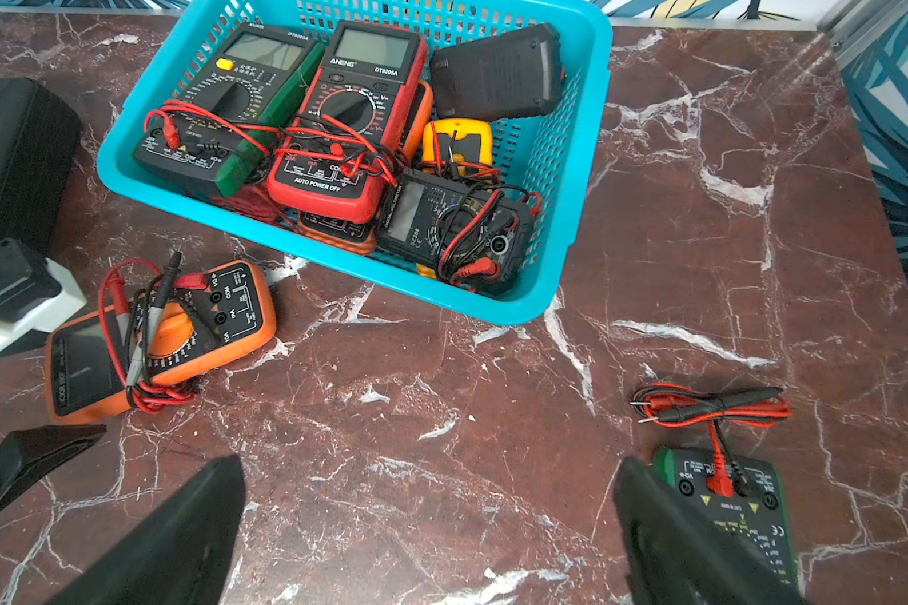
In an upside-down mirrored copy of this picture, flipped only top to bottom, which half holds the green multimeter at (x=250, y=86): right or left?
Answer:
left
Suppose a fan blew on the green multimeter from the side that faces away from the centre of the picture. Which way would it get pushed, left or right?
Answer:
right
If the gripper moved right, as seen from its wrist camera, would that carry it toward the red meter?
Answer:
no
